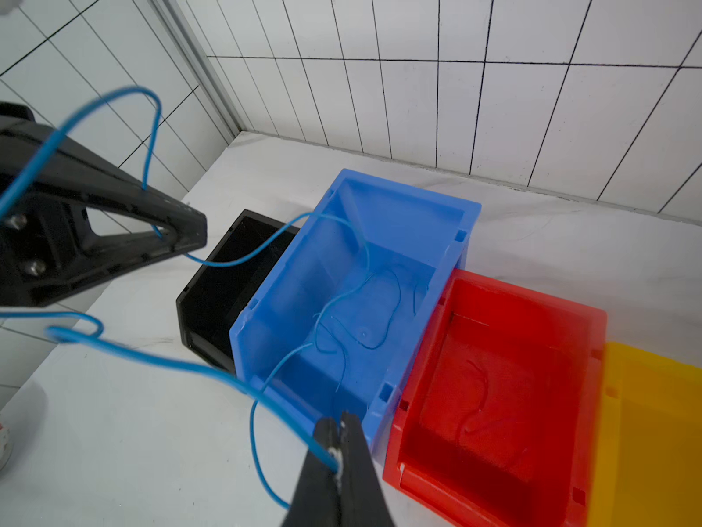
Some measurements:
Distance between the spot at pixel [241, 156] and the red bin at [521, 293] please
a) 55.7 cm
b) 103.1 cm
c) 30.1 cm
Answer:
a)
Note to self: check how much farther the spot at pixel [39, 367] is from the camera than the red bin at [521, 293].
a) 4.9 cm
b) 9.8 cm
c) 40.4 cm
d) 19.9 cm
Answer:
d)
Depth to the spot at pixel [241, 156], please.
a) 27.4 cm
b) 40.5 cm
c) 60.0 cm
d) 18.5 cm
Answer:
c)
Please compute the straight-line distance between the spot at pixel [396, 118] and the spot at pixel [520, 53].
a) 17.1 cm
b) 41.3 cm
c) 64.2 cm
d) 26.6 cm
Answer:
a)
